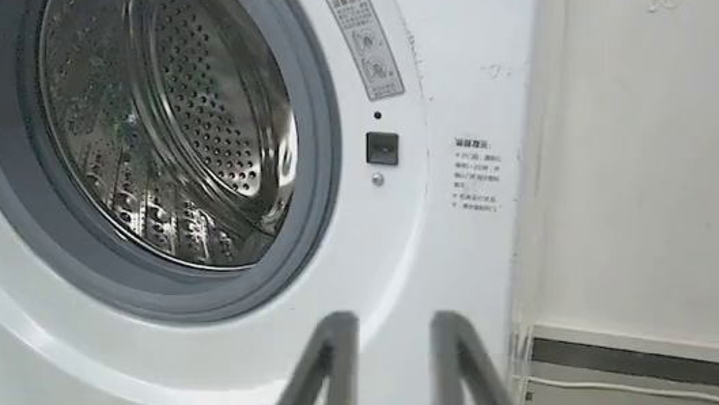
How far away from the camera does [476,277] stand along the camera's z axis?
44.6 centimetres

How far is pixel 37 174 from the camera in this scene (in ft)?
2.031

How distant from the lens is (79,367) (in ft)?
2.018

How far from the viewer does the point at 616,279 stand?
948mm

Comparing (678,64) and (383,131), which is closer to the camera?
(383,131)

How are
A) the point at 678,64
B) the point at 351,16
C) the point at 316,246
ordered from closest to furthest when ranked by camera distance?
the point at 351,16 < the point at 316,246 < the point at 678,64

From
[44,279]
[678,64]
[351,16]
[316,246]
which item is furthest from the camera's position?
[678,64]

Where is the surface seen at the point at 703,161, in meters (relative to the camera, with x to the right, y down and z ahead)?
(0.449, -0.054, 0.867)

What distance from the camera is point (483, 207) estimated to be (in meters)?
0.429

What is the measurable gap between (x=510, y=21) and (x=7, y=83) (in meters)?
0.437

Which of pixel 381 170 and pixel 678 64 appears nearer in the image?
pixel 381 170

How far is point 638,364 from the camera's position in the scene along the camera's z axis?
968 millimetres

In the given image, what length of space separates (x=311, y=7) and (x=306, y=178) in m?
0.113

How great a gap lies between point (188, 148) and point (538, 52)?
0.570 meters

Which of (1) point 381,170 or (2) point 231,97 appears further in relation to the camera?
(2) point 231,97

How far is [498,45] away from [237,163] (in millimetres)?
563

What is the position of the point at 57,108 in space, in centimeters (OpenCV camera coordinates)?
(-28.4, -8.8, 65.3)

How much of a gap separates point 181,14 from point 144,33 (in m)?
0.053

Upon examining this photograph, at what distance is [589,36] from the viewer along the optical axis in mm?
871

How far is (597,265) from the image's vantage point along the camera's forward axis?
3.121 ft

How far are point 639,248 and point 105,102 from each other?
710 mm

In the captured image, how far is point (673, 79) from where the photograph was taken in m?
0.853

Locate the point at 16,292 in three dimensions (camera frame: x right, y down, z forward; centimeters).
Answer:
(-32.0, 8.5, 62.5)
